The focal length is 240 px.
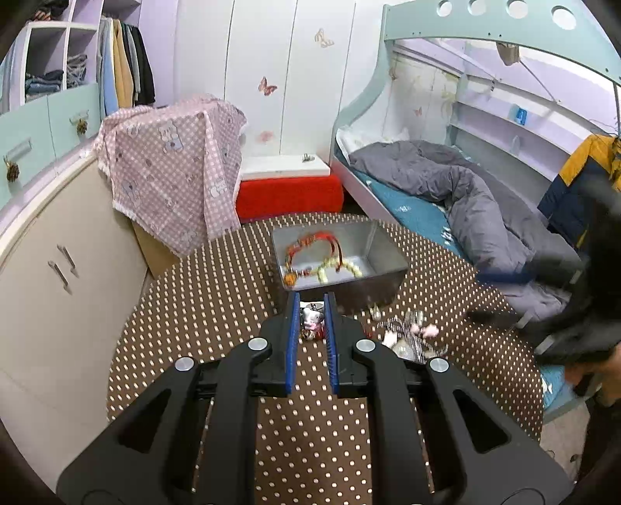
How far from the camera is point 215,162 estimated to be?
2.601ft

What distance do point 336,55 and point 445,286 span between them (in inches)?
63.00

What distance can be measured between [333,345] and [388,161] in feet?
4.68

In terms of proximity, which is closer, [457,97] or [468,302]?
[468,302]

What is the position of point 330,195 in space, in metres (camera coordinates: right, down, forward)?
(0.120, -0.290, 1.527)

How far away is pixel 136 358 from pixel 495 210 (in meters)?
1.16

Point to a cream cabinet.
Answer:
[58, 272]

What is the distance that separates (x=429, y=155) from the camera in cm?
139.3

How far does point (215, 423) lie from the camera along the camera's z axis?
43mm

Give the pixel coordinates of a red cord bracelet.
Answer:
(318,243)

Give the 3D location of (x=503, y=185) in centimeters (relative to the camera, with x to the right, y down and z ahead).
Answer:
(115.6, -33.3, 107.9)

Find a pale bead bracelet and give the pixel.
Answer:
(337, 263)

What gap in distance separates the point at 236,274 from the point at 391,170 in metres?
1.20

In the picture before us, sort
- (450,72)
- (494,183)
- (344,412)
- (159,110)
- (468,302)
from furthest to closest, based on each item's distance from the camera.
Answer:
1. (450,72)
2. (494,183)
3. (159,110)
4. (468,302)
5. (344,412)

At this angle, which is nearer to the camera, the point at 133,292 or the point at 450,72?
the point at 133,292

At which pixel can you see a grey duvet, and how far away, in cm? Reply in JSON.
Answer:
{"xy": [477, 202], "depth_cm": 81.9}

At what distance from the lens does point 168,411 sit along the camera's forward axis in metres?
0.04

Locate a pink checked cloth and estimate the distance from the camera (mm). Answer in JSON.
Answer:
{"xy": [175, 163], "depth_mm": 770}

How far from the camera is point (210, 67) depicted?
1.09 meters

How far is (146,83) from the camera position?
85.9 centimetres

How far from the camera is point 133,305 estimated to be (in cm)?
84.1

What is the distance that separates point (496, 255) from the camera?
629 millimetres

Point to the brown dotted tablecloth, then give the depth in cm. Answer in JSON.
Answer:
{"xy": [217, 311], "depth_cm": 25.7}
